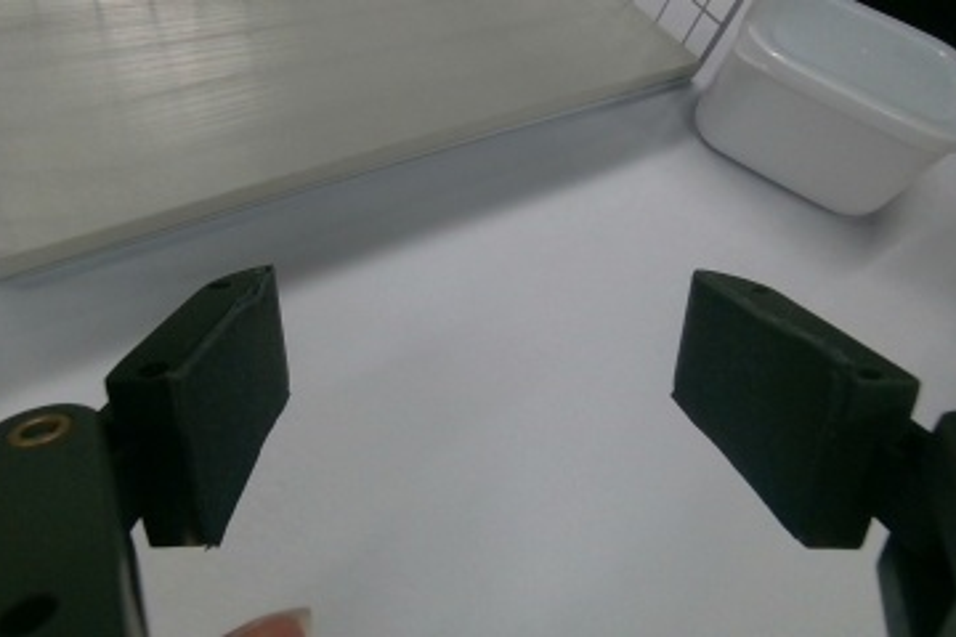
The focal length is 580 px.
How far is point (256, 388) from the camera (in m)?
0.095
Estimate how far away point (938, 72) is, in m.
0.309
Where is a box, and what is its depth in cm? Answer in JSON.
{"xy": [840, 102], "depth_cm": 28.4}
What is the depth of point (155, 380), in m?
0.071
